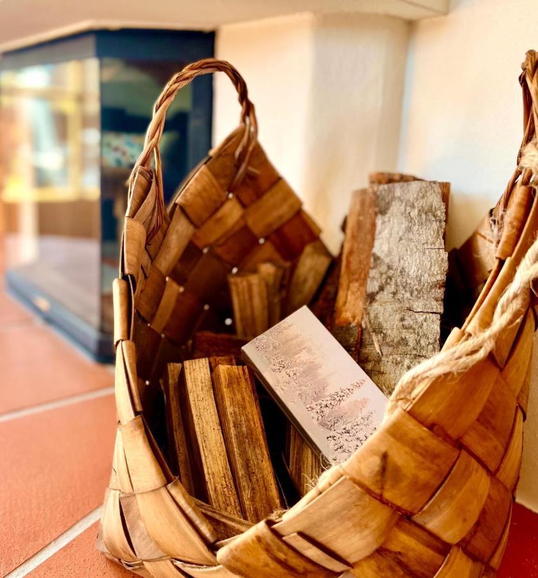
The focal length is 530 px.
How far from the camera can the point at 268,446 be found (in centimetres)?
52

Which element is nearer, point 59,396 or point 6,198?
point 59,396

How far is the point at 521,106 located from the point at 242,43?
0.43m

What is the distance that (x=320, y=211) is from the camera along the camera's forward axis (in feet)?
2.58

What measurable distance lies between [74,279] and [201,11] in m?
0.66

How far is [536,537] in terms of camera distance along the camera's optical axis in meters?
0.54

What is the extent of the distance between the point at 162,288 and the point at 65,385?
1.16 ft

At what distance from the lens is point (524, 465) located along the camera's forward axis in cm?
60

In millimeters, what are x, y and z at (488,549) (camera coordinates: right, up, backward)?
(171, -203, -414)

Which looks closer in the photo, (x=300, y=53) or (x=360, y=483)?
(x=360, y=483)

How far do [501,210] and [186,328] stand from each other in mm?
390

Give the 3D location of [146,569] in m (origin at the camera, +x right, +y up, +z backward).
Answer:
(-0.10, -0.24, -0.45)

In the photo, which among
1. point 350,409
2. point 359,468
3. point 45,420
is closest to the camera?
point 359,468

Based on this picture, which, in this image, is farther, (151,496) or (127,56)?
(127,56)

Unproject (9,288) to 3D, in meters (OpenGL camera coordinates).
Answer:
(-0.65, 0.00, -1.34)

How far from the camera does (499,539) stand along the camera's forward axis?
0.43 meters

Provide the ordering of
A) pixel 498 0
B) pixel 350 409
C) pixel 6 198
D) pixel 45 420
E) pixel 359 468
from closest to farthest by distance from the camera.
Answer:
pixel 359 468 < pixel 350 409 < pixel 498 0 < pixel 45 420 < pixel 6 198

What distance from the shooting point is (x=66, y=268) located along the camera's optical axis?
49.6 inches

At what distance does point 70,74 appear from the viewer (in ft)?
3.19

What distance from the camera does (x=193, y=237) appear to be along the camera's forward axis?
0.65m

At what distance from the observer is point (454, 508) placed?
14.5 inches

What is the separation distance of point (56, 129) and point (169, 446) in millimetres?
944

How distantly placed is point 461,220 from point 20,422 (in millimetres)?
635
